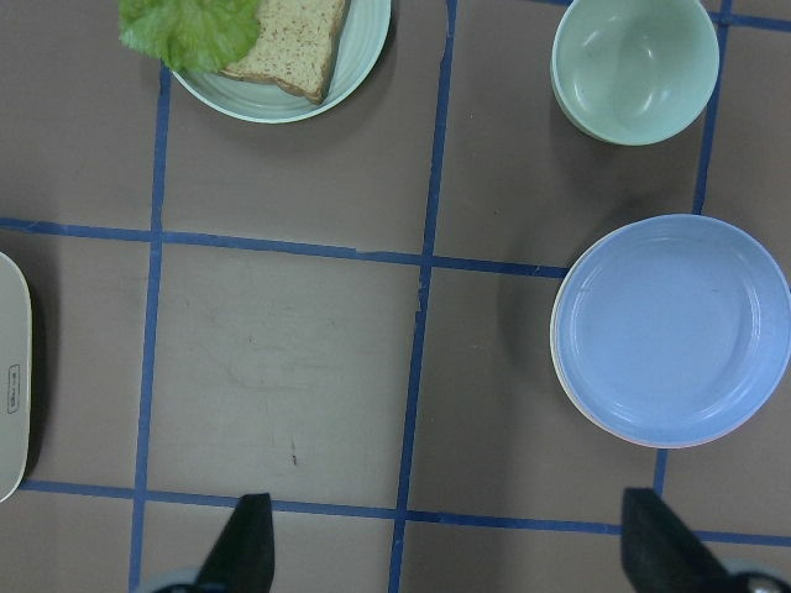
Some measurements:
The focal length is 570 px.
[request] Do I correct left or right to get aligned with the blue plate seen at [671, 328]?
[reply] Right.
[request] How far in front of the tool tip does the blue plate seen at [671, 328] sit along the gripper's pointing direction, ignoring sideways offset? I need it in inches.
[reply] Roughly 14in.
